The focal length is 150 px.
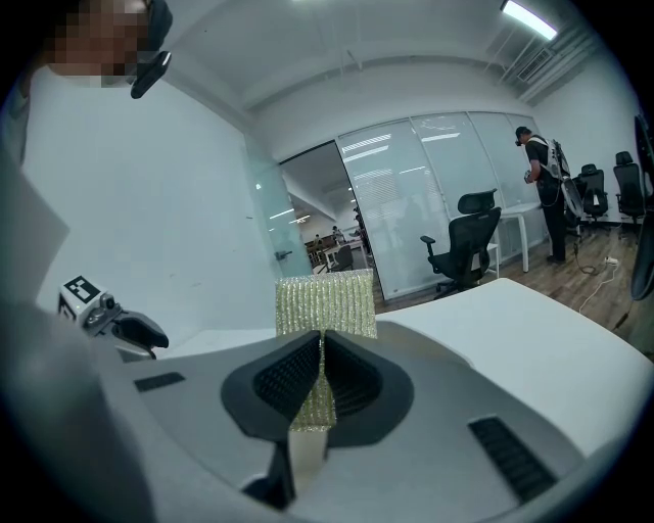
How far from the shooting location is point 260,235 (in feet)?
4.470

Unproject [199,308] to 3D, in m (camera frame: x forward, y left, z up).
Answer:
(0.653, 0.655, -0.274)

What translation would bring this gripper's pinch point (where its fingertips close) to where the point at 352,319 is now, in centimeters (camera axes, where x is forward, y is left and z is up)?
(1.6, -2.9, 0.1)

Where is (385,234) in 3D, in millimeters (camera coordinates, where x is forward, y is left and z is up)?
(1938, -794, 292)

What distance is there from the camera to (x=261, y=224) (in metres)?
1.422

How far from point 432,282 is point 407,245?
65.7 cm

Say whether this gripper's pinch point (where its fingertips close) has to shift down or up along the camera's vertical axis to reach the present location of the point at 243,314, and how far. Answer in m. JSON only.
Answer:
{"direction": "down", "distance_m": 0.333}

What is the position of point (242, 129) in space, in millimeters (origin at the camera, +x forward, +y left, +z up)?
(1732, 1220, 1887)

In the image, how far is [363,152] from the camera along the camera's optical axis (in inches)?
71.68

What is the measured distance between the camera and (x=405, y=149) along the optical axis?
1.694m

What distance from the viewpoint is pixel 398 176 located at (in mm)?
1783

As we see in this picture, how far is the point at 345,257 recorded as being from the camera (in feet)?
10.051

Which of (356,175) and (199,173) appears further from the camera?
(356,175)

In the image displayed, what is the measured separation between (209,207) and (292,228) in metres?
1.301

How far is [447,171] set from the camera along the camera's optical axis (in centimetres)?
160.7

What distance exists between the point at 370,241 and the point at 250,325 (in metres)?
1.658

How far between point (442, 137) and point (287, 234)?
257.8 centimetres

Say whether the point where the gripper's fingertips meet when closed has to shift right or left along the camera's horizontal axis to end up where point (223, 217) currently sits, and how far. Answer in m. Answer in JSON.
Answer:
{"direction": "left", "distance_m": 0.729}

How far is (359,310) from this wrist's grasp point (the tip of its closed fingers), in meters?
0.041

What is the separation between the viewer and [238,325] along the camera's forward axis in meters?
0.861

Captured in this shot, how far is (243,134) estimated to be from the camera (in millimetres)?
1415

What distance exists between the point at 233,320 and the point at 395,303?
71.45 inches

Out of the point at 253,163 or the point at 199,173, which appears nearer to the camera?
the point at 199,173

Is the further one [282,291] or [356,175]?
[356,175]

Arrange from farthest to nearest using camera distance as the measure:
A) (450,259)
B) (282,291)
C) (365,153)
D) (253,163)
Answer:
(365,153) → (253,163) → (450,259) → (282,291)

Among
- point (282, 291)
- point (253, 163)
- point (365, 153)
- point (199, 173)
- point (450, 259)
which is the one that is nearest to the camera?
point (282, 291)

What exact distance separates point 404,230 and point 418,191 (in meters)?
0.556
